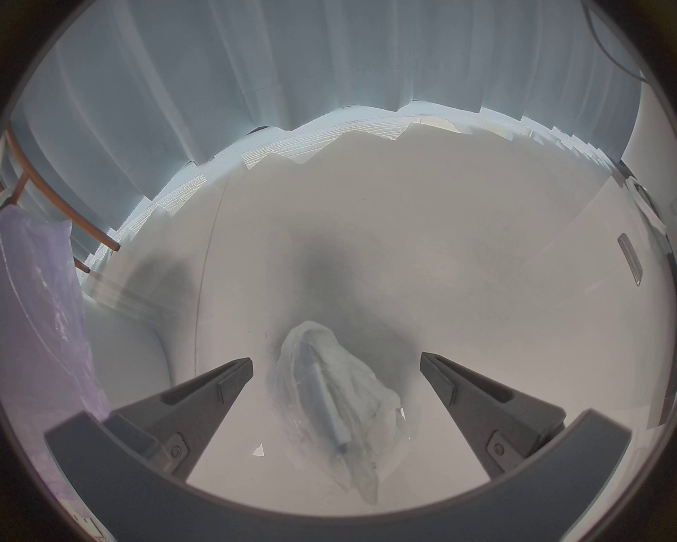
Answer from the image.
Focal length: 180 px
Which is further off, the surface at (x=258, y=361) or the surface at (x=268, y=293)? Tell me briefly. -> I'd go with the surface at (x=268, y=293).
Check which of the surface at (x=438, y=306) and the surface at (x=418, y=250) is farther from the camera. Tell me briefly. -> Probably the surface at (x=418, y=250).
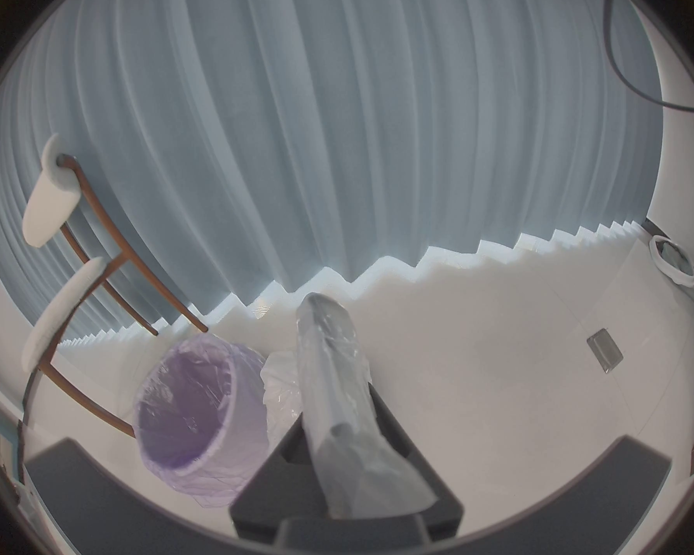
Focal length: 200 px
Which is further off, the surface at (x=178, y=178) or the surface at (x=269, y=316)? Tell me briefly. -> I'd go with the surface at (x=269, y=316).
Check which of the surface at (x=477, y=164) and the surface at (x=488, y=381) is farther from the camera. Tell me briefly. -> Probably the surface at (x=477, y=164).
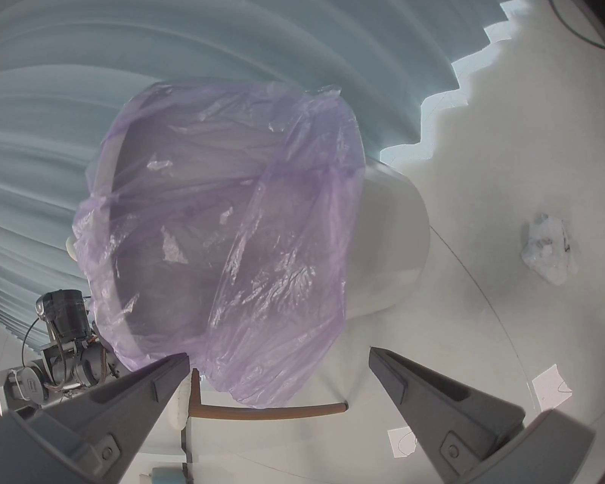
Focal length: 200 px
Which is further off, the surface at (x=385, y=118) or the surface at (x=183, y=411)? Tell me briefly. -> I'd go with the surface at (x=385, y=118).
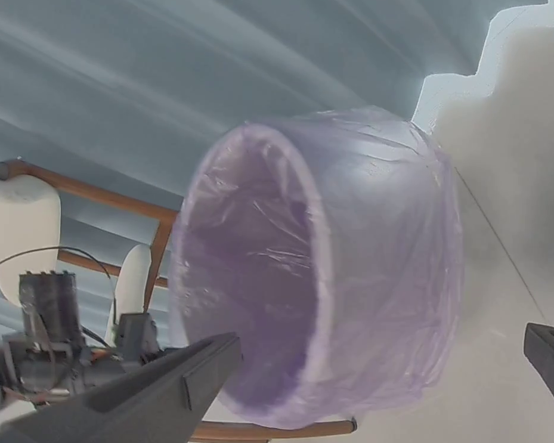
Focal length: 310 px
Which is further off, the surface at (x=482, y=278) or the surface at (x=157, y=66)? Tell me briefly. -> I'd go with the surface at (x=157, y=66).
